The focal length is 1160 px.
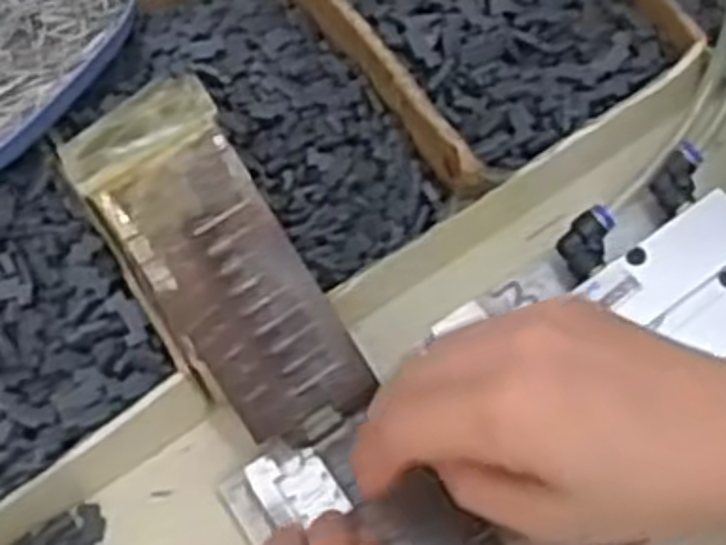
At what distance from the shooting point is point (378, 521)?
1.369 ft

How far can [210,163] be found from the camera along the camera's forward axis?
41.6 cm

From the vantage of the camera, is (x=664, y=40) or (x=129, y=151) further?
(x=664, y=40)

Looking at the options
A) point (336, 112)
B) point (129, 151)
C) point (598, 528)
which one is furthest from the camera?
point (336, 112)

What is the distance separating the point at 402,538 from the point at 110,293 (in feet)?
0.461

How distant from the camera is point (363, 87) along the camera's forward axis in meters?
0.467

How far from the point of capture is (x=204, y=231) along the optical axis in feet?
1.370

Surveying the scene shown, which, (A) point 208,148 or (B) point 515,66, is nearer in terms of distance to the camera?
(A) point 208,148

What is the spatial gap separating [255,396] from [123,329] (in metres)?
0.060

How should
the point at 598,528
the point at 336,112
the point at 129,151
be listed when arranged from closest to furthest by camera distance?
the point at 598,528, the point at 129,151, the point at 336,112

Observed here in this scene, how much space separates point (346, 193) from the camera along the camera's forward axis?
467mm

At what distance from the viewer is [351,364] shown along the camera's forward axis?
1.378 feet

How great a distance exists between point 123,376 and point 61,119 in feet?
0.361

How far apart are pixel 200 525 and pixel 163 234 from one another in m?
0.110

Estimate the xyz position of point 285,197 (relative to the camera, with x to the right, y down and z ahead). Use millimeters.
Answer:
(-30, -30, 465)

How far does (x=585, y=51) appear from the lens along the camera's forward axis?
48.4 centimetres

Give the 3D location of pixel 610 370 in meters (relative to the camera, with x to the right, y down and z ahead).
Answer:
(0.070, 0.028, 0.330)

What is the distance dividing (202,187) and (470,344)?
12.6cm

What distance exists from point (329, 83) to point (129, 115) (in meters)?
0.095

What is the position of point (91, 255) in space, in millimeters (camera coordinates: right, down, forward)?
(-102, -7, 450)

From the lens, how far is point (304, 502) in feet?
1.383

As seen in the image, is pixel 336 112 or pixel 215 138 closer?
pixel 215 138

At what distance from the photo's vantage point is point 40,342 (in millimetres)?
442
